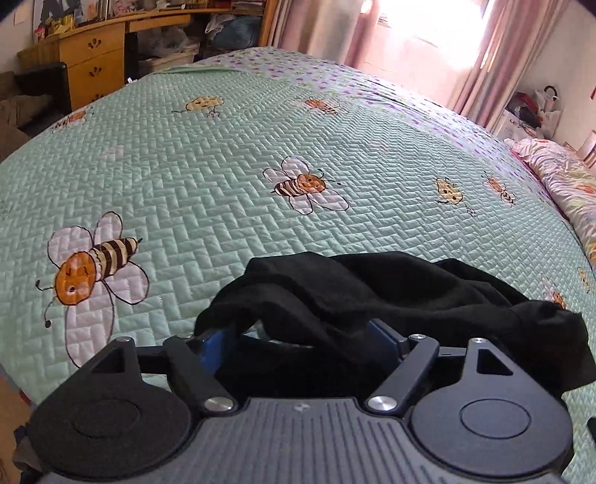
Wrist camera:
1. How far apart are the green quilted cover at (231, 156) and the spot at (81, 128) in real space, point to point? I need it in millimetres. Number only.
361
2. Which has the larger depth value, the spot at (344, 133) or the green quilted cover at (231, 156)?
spot at (344, 133)
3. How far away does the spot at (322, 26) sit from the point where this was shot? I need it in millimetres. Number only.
1575
